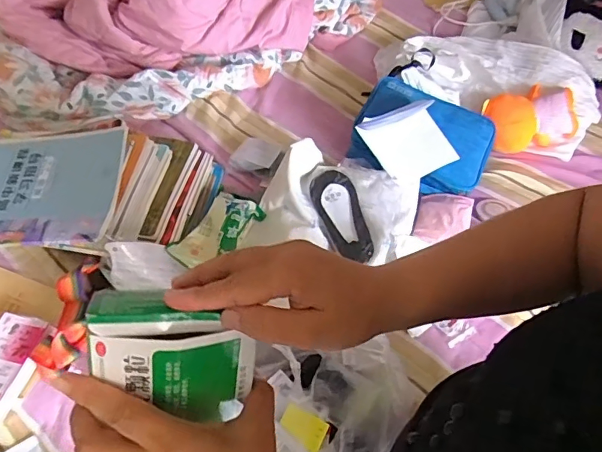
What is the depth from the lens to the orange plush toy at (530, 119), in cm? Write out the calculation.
Edge pixels: (483, 115), (576, 115)
Real size across the line of sight: about 20.5 cm
Size in pixels = 576 - 483 = 93 px
Focal length: about 470 px
Depth = focal length * real size / size in pixels = 470 * 20.5 / 93 = 103.6 cm
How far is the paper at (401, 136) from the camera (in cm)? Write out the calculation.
Edge pixels: (360, 137), (433, 102)
Real size across the line of sight: about 15.5 cm
Size in pixels = sqrt((433 - 360)^2 + (137 - 102)^2) = 81 px
Depth = focal length * real size / size in pixels = 470 * 15.5 / 81 = 89.9 cm
